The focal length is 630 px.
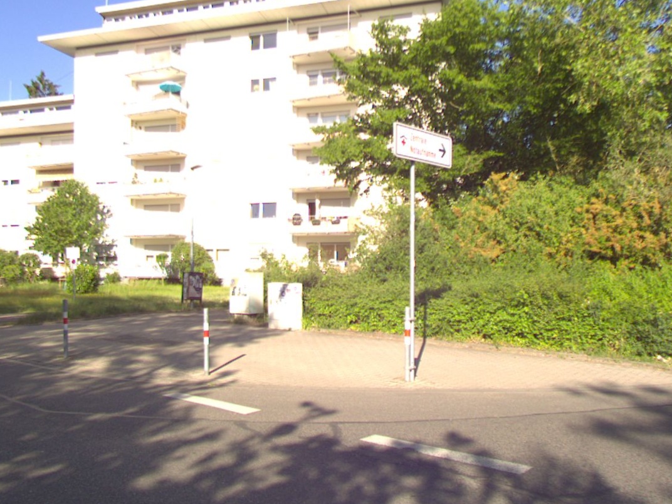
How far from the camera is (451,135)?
2599 cm

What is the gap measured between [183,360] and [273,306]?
12.2 feet

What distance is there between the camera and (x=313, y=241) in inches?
1525

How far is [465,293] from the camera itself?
12808 mm

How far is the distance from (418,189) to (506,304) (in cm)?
789

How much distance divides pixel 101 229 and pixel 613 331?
4044 cm

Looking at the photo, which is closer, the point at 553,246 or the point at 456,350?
the point at 456,350

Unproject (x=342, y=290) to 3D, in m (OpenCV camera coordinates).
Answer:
(0.15, 0.87, 14.56)

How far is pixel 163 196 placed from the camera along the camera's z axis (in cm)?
4140

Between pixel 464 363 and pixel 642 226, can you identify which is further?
pixel 642 226

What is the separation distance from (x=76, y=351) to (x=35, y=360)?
119cm

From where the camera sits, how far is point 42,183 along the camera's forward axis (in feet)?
158

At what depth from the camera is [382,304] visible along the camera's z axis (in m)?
13.5

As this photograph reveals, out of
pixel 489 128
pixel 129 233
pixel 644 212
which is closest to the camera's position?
pixel 644 212

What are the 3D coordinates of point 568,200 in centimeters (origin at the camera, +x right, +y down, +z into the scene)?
(617, -133, 1695)

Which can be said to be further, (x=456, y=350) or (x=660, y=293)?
(x=456, y=350)

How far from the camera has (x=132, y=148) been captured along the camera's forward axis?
44.2m

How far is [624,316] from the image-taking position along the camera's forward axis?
35.1 ft

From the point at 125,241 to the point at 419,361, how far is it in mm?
35730

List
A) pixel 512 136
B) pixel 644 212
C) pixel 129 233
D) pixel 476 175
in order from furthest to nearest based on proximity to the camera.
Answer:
pixel 129 233
pixel 512 136
pixel 476 175
pixel 644 212

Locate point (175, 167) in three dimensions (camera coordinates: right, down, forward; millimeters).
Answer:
(-11280, -5789, 43485)

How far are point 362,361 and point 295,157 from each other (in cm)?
3122

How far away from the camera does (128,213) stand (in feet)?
144
